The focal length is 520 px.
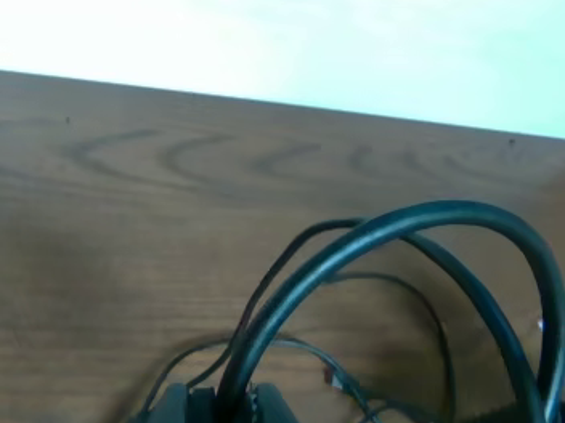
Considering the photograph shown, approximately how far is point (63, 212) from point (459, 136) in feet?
1.92

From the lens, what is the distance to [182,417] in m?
0.07

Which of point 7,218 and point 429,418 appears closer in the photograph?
point 7,218

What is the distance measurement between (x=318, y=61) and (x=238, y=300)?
0.31 metres

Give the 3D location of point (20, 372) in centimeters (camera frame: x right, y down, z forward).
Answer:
(-18.5, 11.4, 34.6)

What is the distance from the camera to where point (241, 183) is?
0.55m

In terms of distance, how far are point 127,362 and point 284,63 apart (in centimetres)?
38.4

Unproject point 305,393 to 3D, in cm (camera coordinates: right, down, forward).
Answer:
(1.9, 15.4, 44.0)

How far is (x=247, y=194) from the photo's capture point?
54.4 cm

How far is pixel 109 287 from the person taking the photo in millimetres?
414

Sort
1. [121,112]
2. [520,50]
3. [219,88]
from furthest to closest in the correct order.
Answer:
[520,50] > [219,88] > [121,112]

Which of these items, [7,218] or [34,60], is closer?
[7,218]

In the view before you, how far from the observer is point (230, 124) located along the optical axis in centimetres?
59.5

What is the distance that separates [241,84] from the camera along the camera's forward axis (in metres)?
0.62

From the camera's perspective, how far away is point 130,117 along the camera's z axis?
1.747 ft

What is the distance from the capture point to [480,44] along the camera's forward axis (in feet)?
2.25

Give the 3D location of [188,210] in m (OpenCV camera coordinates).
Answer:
(-0.091, -0.001, 0.496)

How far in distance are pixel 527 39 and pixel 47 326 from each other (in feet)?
2.18

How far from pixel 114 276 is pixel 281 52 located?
12.69 inches

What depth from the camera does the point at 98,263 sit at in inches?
16.61

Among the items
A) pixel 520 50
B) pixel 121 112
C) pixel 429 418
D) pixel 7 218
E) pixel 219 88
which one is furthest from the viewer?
pixel 520 50

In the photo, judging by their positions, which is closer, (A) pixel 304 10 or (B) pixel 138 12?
(B) pixel 138 12

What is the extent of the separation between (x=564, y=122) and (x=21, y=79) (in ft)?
2.67
